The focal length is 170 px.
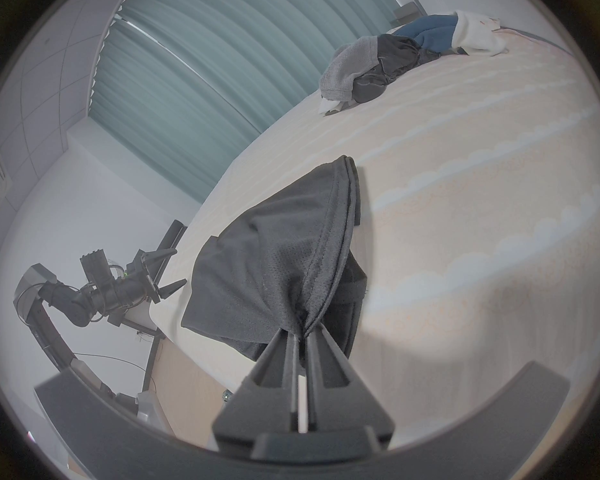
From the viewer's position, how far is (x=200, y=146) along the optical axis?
1.597 m

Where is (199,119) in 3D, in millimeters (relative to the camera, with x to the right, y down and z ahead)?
(-1054, -1261, 1332)

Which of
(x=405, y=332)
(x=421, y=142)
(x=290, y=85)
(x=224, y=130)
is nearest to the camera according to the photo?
(x=405, y=332)

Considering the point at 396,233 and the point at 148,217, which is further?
the point at 148,217

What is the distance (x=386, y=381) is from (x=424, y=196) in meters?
0.119

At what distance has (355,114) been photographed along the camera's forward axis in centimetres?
24.8

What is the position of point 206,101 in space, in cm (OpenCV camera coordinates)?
(-90.5, -134.6, 118.8)

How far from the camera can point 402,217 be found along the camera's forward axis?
0.106 meters

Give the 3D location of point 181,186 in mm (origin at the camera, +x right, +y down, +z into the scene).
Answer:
(-1776, -805, 2099)

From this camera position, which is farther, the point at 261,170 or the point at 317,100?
the point at 317,100

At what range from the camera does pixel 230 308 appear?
157 millimetres

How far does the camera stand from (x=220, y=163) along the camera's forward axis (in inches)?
70.35

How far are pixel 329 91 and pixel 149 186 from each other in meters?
2.706

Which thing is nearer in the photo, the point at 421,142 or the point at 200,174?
the point at 421,142

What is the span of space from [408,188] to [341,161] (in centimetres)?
7.3

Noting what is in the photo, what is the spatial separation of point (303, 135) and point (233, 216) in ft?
0.843

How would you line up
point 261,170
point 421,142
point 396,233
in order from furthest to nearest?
point 261,170 > point 421,142 > point 396,233

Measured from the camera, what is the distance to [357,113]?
0.247m

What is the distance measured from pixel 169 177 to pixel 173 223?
0.693 metres

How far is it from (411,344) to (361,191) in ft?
0.410

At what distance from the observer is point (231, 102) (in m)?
1.213

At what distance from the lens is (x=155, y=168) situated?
1.845 meters

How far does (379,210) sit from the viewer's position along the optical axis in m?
0.122
